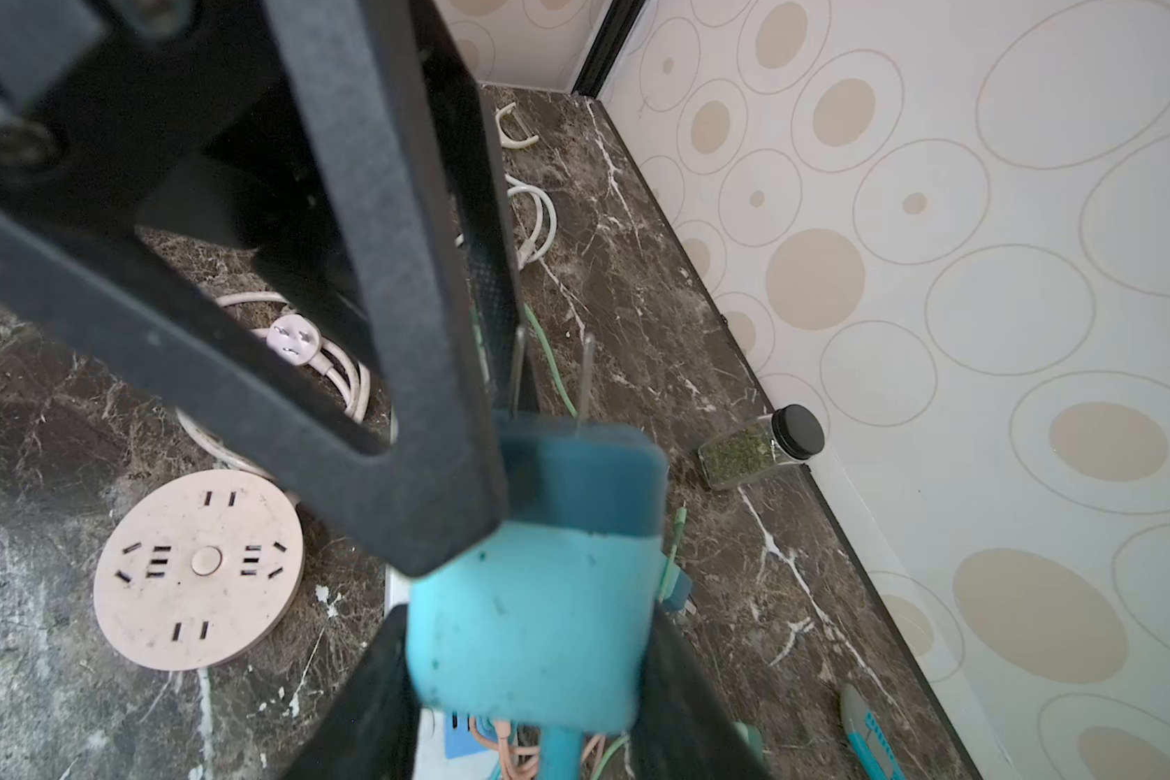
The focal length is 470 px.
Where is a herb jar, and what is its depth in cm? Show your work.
Location: (778, 440)
Edge pixels: (702, 472), (819, 423)
Size in the image = sqrt((819 - 702)**2 + (472 - 423)**2) = 127 px
Actual size ~ 11.1 cm
Distance from the camera = focal length * actual size / size in the image = 470 * 11.1 / 127 = 41.1 cm
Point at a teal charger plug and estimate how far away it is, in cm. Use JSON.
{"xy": [531, 618], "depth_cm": 7.6}
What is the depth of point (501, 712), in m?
0.076
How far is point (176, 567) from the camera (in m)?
0.262
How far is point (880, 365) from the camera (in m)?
0.482
